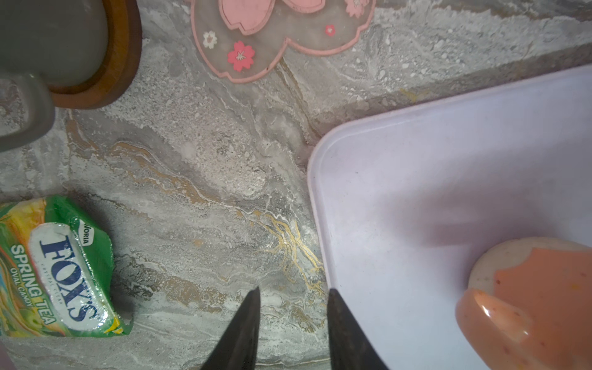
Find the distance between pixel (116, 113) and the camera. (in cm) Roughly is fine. 16 cm
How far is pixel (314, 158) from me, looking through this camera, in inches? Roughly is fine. 6 in
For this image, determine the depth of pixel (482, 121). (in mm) 139 mm
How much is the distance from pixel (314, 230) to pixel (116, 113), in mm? 176 mm
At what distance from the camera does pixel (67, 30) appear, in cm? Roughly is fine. 12 cm
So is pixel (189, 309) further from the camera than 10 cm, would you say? yes
